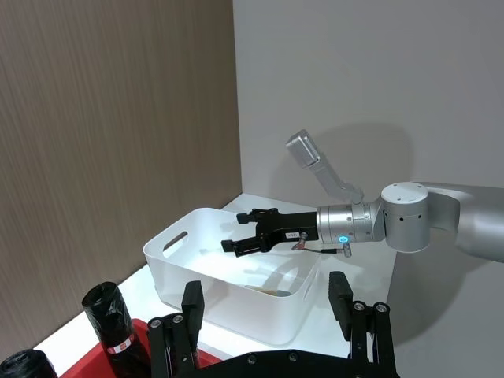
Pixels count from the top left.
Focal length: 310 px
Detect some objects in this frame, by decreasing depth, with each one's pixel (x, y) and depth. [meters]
brown object: [119, 119]; 0.578 m
white plastic bin: [267, 298]; 0.437 m
black bottle: [104, 305]; 0.369 m

